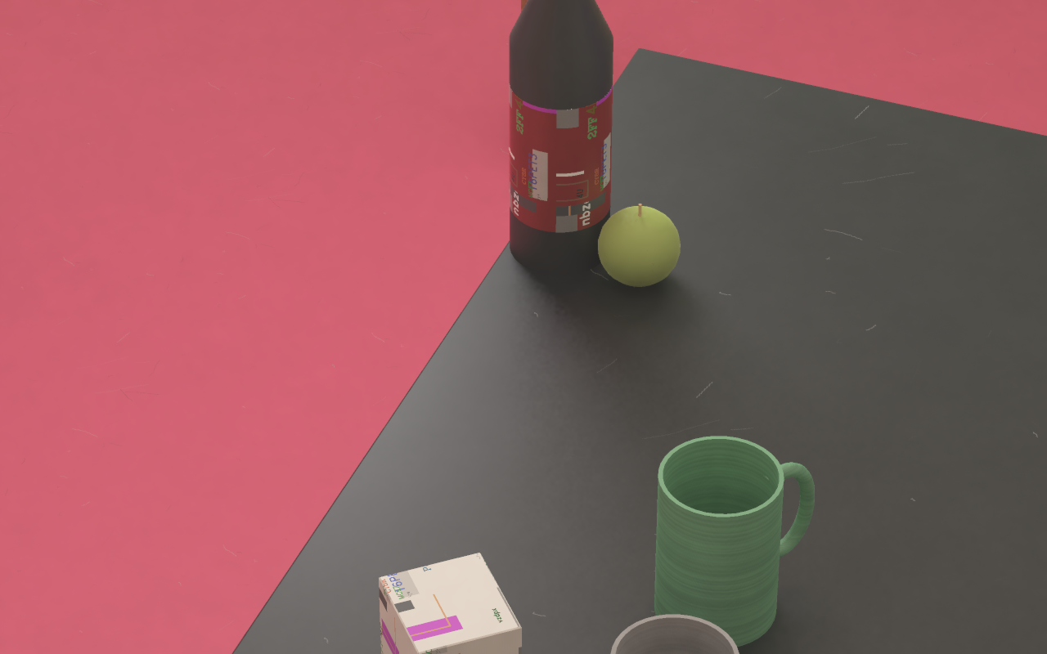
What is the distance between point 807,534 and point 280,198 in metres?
1.80

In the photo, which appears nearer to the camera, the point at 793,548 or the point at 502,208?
the point at 793,548

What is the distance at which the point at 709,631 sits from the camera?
87.65 inches

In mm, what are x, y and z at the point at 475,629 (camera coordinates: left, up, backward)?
(29, -185, -2175)

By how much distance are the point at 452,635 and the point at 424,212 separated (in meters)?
1.98

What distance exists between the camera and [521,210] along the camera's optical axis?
2.65 meters

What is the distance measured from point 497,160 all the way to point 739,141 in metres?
1.41

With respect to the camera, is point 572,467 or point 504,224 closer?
point 572,467

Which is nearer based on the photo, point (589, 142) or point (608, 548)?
point (608, 548)

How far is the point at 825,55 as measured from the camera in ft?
14.39

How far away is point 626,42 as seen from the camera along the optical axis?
4409 millimetres

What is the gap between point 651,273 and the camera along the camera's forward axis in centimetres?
263.4

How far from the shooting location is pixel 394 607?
219.2cm

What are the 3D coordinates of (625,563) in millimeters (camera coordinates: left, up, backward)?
(-69, -160, -2417)

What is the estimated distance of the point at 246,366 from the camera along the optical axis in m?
3.90

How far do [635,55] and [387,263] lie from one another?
117.5 centimetres

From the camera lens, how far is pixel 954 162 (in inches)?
109.85
